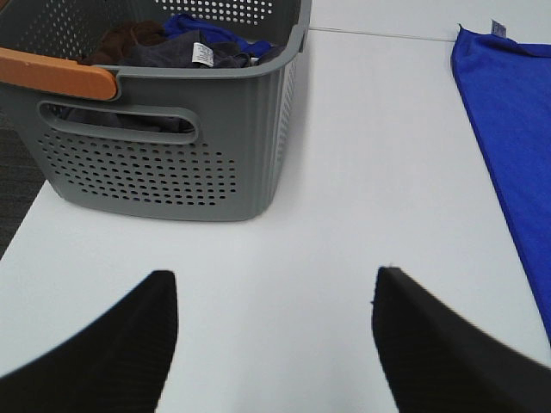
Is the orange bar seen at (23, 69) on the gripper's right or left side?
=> left
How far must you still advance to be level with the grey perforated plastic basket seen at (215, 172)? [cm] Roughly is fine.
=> Looks like 25 centimetres.
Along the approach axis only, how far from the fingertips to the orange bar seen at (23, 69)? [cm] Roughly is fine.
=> 19 centimetres.
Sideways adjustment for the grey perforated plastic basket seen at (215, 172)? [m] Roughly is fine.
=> Looks like 0.05 metres to the left.
